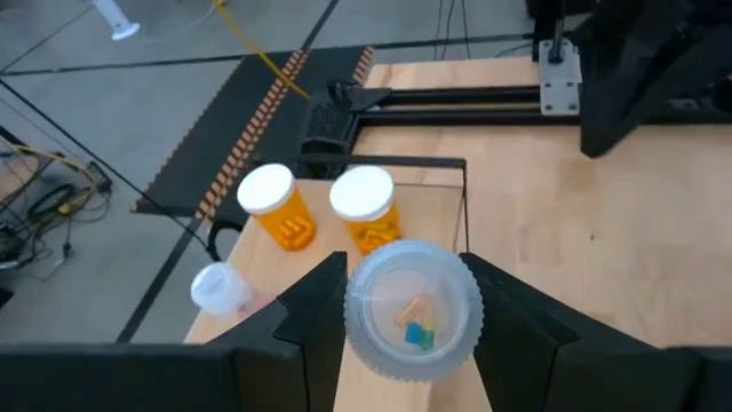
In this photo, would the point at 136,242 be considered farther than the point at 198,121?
No

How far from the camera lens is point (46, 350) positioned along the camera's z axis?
35mm

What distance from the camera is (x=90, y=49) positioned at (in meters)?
3.46

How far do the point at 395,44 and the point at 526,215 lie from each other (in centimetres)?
216.4

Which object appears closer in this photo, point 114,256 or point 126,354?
point 126,354

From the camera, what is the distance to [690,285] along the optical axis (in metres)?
0.36

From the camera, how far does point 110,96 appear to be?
2.79m

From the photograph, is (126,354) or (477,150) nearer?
(126,354)

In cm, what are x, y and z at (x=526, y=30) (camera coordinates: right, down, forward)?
(90.8, -103.1, 211.5)

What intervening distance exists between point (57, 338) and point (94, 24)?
145.31 inches

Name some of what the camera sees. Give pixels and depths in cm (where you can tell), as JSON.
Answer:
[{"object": "pale see-through medicine bottle", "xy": [412, 311]}, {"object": "shelf", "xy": [434, 223], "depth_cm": 30.3}]

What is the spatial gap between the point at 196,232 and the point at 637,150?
1.72m

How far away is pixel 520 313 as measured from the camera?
69 mm

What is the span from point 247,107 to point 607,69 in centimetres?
233.2

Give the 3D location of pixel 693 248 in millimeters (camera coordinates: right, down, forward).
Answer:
(340, 41, 383)

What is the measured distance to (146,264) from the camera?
1.68m

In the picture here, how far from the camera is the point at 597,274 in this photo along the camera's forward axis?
39.1 cm

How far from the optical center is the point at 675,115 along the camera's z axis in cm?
47.5
